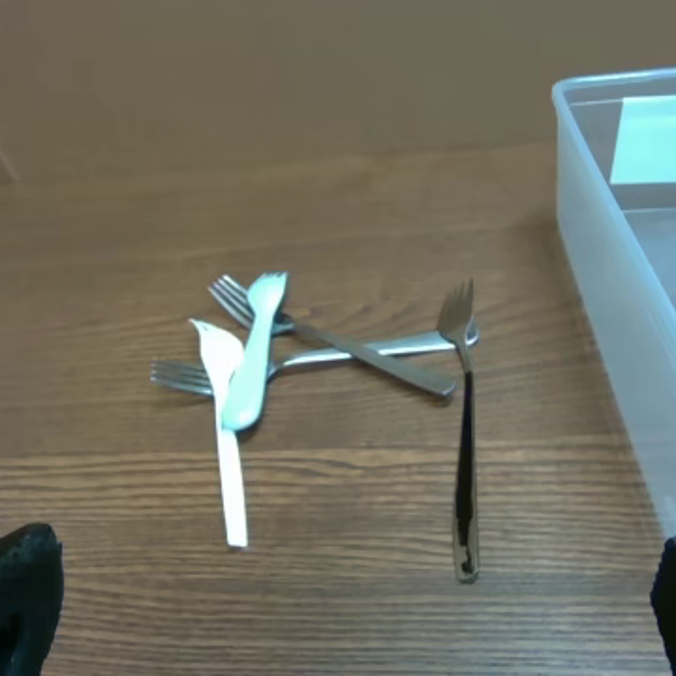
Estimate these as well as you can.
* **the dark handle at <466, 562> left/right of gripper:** right
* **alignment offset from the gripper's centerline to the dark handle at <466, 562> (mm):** 44 to the right, 125 down
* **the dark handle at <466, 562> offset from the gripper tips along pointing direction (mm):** 119
